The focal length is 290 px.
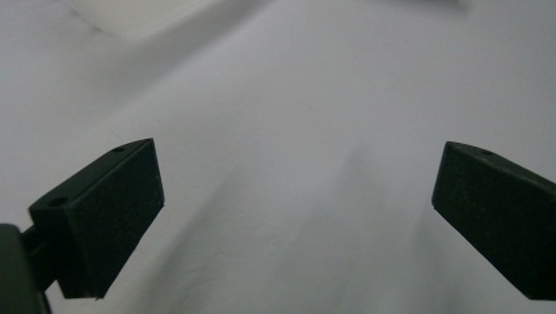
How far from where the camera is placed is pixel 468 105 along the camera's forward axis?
6.02 inches

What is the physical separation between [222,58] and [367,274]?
0.133 meters

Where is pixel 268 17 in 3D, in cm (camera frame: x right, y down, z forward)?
(-0.6, -9.0, 18.2)

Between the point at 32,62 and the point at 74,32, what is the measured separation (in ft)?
0.097

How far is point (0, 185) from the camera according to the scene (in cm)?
12.2

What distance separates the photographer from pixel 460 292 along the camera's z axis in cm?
10.6

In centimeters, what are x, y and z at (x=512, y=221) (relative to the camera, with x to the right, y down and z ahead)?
(5.7, 1.6, 6.9)

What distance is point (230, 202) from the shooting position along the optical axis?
4.73 inches

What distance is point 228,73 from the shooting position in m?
0.157

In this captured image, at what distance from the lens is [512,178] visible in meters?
0.069

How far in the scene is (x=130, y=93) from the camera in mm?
148

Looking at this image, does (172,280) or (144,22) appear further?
(144,22)

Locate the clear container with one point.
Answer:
[131, 13]

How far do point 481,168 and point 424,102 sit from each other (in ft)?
0.283

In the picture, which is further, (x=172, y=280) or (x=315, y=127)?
(x=315, y=127)

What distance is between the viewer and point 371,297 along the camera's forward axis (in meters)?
0.104

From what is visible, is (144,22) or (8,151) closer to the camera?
(8,151)

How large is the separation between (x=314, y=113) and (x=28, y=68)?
0.513 feet
